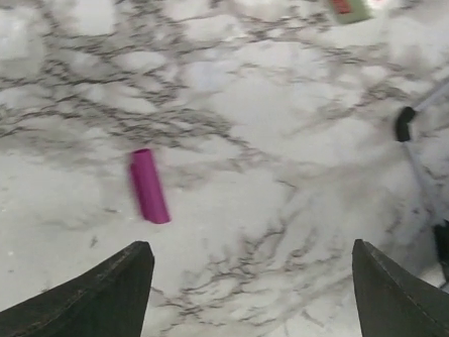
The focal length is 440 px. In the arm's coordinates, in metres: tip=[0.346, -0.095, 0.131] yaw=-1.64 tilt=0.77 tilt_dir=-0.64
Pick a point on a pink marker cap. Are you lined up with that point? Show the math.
Pink marker cap: pixel (141, 169)
Where the gripper would land if lowered vertically: (163, 185)
Error right in the image ≈ -0.012 m
Error up in the image ≈ 0.011 m
Image right, in the arm's axes = (cos(yaw), sin(yaw)) = (cos(-1.64), sin(-1.64)) = (-0.069, -0.998)
Image up, in the arm's axes = (-sin(yaw), cos(yaw)) = (0.998, -0.069)
Move = error right × image right + error up × image up = -0.012 × (-0.069, -0.998) + 0.011 × (0.998, -0.069) = (0.012, 0.011) m
Target = tip + move = (0.346, -0.095) + (0.012, 0.011) = (0.358, -0.084) m
Distance to move = √(0.012² + 0.011²) = 0.016 m
Lined up (within 0.02 m)? 0.016 < 0.02, so yes
